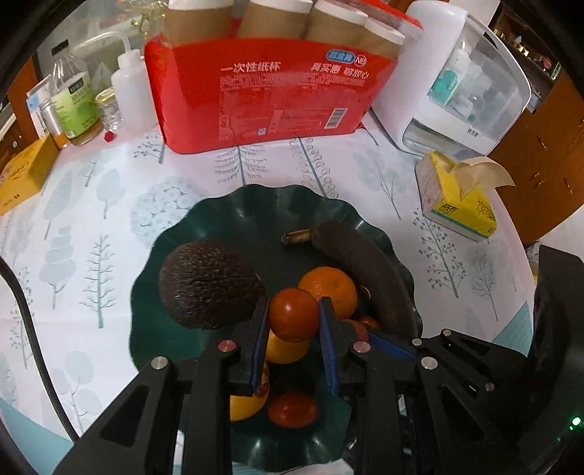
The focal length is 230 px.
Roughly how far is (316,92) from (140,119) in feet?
0.793

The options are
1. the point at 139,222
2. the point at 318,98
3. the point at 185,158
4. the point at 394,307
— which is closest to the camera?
the point at 394,307

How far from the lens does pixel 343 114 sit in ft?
0.830

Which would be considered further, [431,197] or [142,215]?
[431,197]

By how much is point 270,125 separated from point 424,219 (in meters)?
0.229

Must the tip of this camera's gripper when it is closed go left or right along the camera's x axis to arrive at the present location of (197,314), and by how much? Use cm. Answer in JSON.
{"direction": "left", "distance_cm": 5.5}

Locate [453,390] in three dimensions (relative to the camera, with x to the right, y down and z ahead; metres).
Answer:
(0.053, 0.046, 0.047)

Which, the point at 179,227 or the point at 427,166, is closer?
the point at 179,227

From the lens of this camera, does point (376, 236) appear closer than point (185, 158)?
Yes

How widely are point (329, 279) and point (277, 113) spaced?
18.7cm

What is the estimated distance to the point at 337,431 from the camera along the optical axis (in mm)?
130

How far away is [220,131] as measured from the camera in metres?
0.216

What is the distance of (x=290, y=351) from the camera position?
13.8 centimetres

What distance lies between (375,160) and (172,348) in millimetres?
329

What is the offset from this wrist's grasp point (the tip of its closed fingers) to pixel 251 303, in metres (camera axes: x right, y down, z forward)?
(-0.025, 0.001, 0.010)

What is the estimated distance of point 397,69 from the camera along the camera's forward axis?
0.759ft

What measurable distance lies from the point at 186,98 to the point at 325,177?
17.7 centimetres

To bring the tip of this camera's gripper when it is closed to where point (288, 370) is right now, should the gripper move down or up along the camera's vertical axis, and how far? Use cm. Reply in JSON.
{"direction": "down", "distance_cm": 6.0}

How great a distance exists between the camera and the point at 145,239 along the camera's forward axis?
183mm

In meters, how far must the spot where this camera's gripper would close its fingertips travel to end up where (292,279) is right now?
0.057

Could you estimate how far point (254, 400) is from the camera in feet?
0.357

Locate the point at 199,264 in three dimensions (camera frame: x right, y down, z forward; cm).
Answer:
(-5.4, 1.0, 12.4)

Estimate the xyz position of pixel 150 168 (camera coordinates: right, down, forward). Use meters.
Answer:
(-0.167, -0.095, 0.218)

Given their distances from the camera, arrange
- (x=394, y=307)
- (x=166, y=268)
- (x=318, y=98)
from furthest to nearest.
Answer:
1. (x=318, y=98)
2. (x=394, y=307)
3. (x=166, y=268)

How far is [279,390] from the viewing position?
0.148m

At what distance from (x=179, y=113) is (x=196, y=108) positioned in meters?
0.020

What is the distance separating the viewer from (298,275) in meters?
0.190
